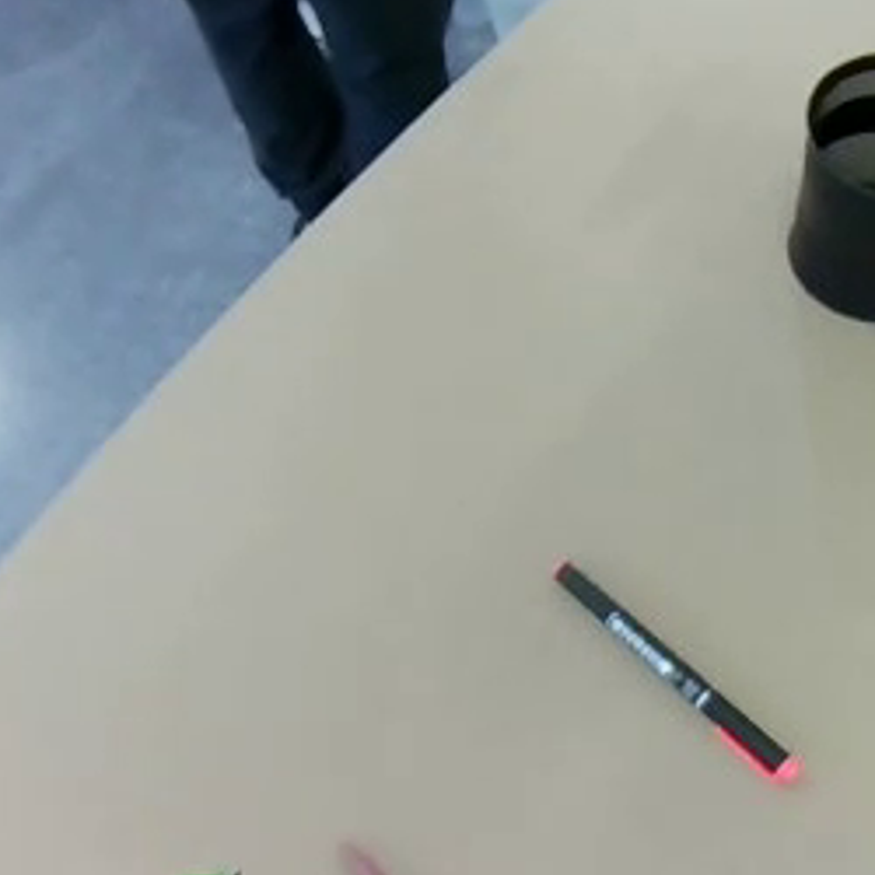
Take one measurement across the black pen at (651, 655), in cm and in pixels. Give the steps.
True size ~ 13.5 cm
Opposite edges: (555, 571), (792, 778)
Apparent size = sqrt((792 - 555)**2 + (778 - 571)**2) = 315 px
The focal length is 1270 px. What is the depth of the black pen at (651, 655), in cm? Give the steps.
Depth = focal length * true size / apparent size = 1270 * 13.5 / 315 = 54.4 cm
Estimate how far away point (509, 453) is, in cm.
58.1
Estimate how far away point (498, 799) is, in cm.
52.2
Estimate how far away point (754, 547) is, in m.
0.557
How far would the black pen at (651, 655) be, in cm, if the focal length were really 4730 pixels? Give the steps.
Depth = focal length * true size / apparent size = 4730 * 13.5 / 315 = 202.7 cm
